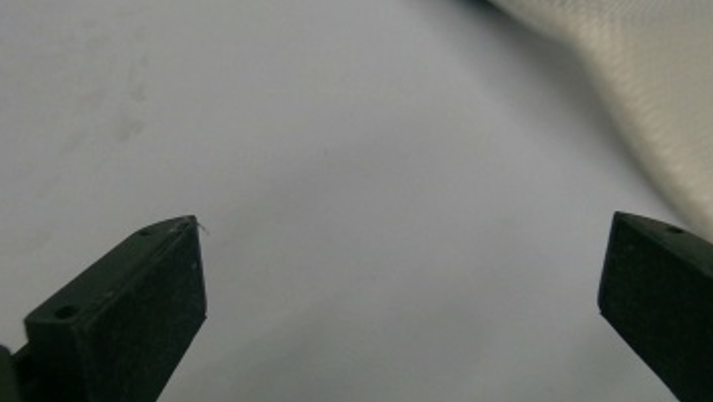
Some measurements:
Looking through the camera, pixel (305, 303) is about 5 inches away.
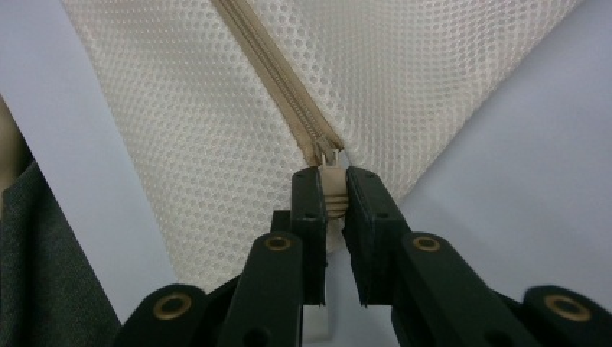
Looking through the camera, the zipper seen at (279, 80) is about 4 inches away.
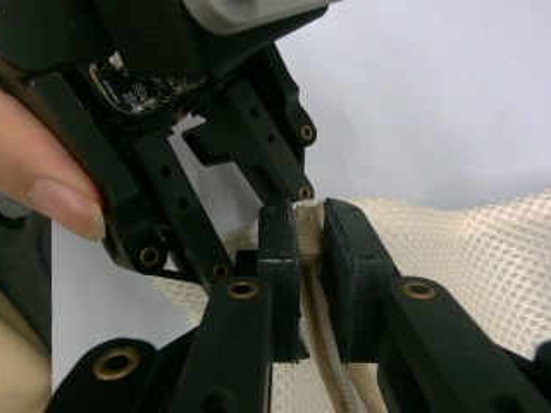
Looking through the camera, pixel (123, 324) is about 7 inches away.
